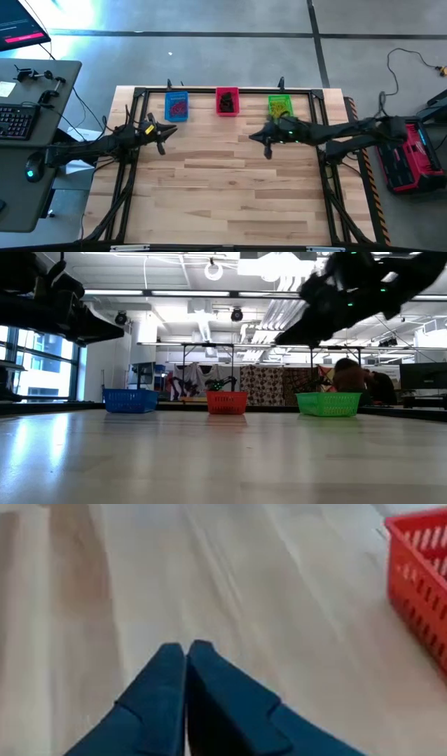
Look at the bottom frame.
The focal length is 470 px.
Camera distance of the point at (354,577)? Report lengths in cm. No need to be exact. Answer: Its depth is about 35 cm.
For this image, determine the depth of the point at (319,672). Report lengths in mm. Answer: About 293 mm from the camera.
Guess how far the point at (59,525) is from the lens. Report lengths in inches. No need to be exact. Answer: Its depth is about 14 in.
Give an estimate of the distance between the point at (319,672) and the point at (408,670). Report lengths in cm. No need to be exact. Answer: Around 5 cm.
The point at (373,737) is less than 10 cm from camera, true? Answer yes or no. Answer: no
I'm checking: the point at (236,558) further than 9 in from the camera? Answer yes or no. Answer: yes
